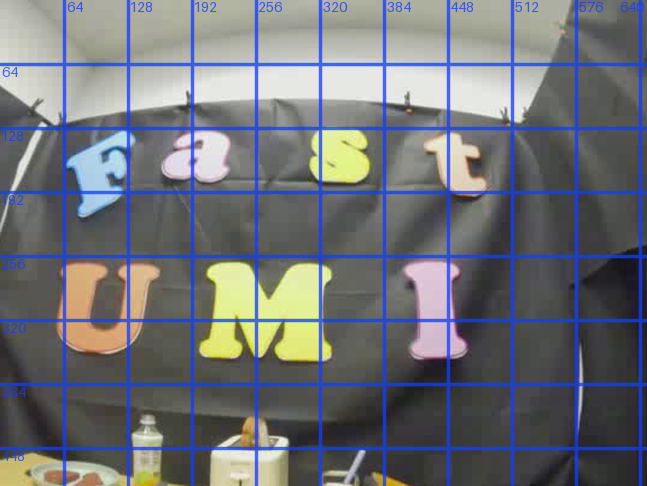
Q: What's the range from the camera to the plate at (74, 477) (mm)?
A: 548 mm.
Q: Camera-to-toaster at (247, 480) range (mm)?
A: Roughly 509 mm.
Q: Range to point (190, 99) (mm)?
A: 1413 mm or so.
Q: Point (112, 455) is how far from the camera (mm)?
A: I'd say 744 mm.
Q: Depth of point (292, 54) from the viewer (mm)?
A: Close to 1681 mm.
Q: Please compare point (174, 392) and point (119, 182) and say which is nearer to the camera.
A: Point (174, 392) is closer to the camera.
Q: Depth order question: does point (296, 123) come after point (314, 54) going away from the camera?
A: No
